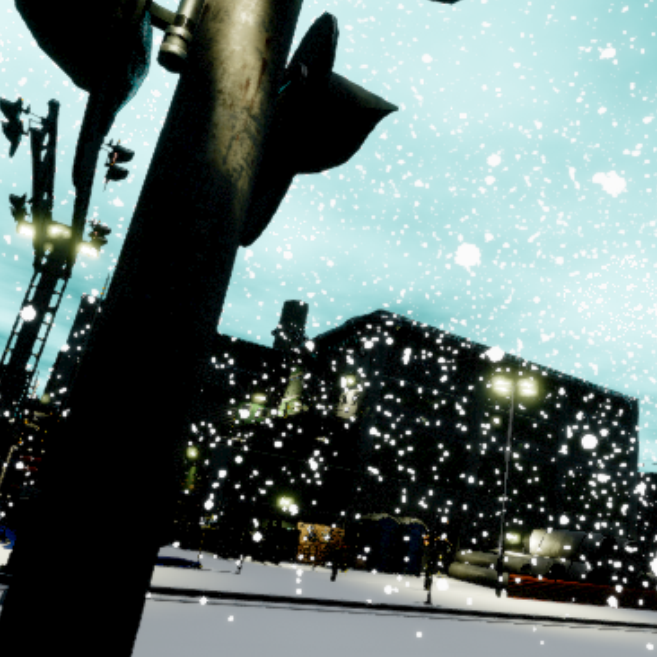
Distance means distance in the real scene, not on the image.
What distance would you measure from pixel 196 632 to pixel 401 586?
13853mm

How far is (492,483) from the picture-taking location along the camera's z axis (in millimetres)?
36918

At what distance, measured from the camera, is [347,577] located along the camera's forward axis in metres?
26.0

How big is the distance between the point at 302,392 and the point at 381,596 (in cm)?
2596

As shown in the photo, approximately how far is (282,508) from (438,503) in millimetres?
10911

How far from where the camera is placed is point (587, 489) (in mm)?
40323

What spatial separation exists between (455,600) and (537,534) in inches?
685

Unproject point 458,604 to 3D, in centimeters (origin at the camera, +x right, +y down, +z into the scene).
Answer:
(482, 999, 2021)

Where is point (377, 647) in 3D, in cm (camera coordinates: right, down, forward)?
(119, 713, 1272)

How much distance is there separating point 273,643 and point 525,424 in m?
31.2

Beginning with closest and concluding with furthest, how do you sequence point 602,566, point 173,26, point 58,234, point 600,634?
1. point 173,26
2. point 58,234
3. point 600,634
4. point 602,566

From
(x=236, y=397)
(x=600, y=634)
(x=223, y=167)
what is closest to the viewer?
(x=223, y=167)

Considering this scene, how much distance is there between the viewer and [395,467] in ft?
112

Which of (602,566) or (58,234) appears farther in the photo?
(602,566)

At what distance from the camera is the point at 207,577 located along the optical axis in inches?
729

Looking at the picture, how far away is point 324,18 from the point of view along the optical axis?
1761 mm

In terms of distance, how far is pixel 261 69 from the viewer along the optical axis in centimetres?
110

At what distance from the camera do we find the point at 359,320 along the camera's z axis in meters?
35.0

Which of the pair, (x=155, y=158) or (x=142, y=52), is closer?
(x=155, y=158)

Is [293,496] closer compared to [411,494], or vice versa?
[293,496]

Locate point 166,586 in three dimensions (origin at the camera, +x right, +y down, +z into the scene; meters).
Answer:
(-4.04, 6.69, 15.51)

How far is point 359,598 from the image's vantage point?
59.7 ft

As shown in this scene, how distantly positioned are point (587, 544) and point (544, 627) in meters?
15.0
